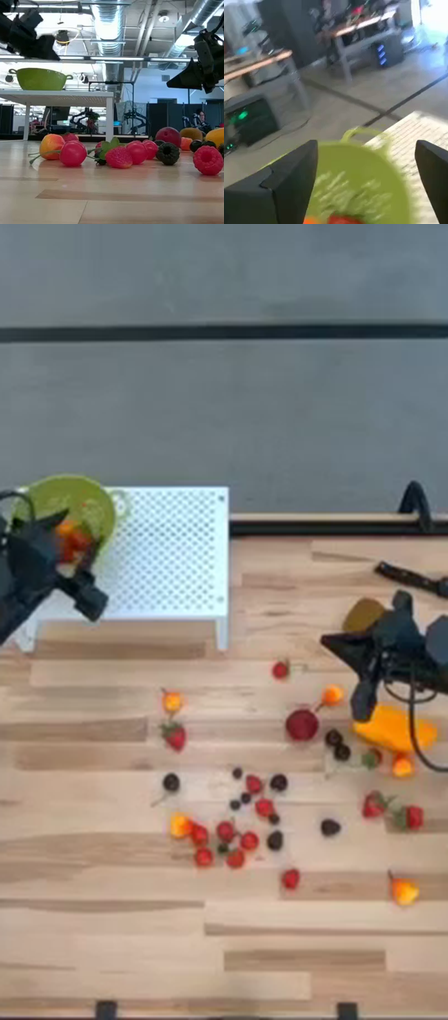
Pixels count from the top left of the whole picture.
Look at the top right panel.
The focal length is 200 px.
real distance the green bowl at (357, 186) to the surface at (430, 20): 4.9 m
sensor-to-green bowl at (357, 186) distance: 0.2 m
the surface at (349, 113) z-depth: 2.6 m
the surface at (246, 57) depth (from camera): 2.9 m
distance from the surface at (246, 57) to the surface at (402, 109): 2.2 m
